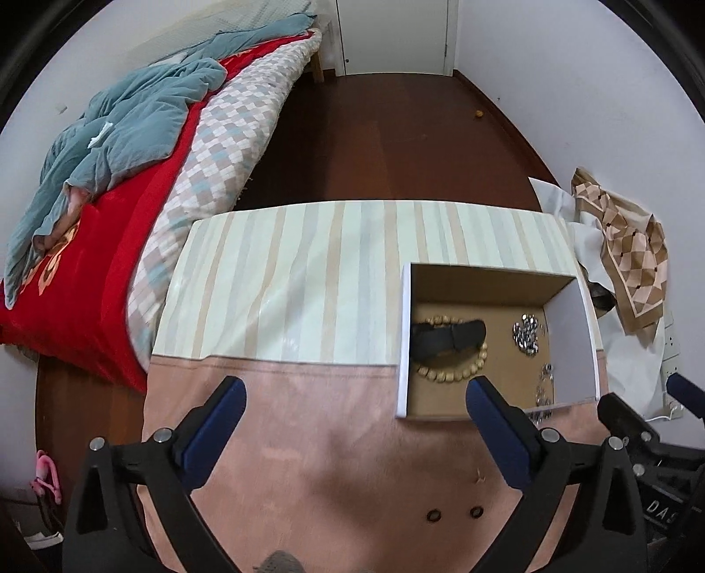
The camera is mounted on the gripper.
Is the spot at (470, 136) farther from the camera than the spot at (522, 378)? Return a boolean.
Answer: True
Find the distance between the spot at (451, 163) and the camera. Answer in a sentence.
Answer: It's 1020 mm away.
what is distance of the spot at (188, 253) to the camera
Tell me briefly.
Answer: 328 mm from the camera.
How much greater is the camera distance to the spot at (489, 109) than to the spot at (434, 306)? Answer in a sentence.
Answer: The spot at (489, 109) is 955 mm farther back.
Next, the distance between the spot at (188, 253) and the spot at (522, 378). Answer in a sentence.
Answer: That's roughly 444 mm.
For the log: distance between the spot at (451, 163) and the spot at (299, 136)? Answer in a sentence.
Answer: The distance is about 757 mm.
